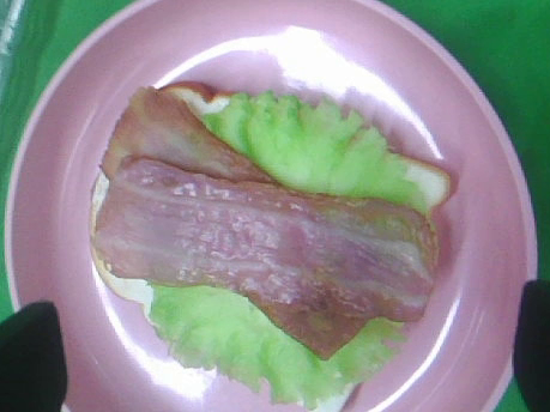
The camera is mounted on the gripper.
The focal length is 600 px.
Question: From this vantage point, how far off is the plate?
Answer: 24.0 centimeters

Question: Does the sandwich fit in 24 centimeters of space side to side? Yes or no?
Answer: Yes

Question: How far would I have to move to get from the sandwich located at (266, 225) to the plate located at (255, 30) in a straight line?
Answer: 7.9 centimeters

